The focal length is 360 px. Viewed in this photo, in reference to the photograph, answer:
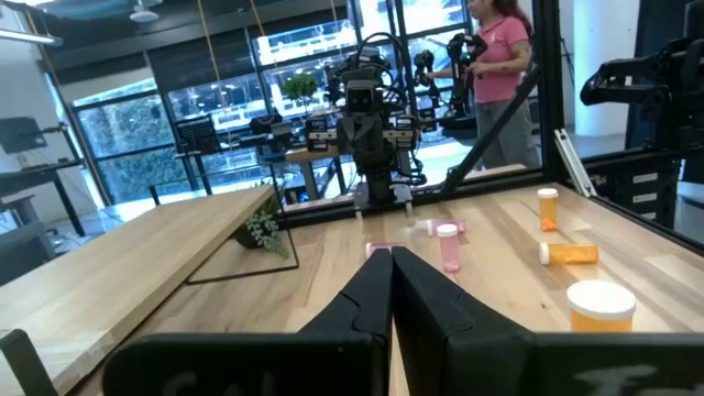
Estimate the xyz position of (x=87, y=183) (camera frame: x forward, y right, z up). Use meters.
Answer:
(4.211, -3.204, 0.218)

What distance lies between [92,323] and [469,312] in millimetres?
258

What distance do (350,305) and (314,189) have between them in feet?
6.935

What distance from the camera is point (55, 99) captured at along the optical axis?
403.9 cm

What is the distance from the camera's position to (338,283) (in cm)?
52.0

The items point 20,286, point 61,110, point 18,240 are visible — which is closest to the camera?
point 20,286

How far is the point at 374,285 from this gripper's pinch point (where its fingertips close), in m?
0.032

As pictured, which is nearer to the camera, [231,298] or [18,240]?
[231,298]

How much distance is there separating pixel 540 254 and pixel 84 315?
47.5 cm

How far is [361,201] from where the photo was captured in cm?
78.2

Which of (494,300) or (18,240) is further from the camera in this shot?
(18,240)

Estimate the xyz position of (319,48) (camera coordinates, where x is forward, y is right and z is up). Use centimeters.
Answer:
(386.0, -39.3, 165.7)

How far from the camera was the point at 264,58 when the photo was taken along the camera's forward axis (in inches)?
153.34

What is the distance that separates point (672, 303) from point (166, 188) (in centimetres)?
476.3

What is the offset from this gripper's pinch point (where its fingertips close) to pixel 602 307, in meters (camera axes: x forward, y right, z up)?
(0.158, 0.177, -0.061)

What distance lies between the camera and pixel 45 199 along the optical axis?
3668 mm

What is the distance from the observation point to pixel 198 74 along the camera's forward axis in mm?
4010

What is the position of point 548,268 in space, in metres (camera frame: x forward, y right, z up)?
(0.445, 0.242, -0.085)

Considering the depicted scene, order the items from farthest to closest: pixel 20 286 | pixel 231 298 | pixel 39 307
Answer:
pixel 231 298
pixel 20 286
pixel 39 307

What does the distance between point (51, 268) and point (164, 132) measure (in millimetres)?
4372

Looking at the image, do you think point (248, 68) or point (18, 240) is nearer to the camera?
point (18, 240)

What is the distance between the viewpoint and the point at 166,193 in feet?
14.213

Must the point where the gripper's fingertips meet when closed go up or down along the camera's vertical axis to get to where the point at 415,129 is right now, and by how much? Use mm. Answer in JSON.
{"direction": "up", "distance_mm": 139}

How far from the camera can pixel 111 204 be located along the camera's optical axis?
4.334 metres

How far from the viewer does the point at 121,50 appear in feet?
12.982

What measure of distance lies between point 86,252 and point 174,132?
424.0 centimetres

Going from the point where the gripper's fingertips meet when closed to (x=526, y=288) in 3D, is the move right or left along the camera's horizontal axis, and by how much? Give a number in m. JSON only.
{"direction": "right", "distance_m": 0.191}
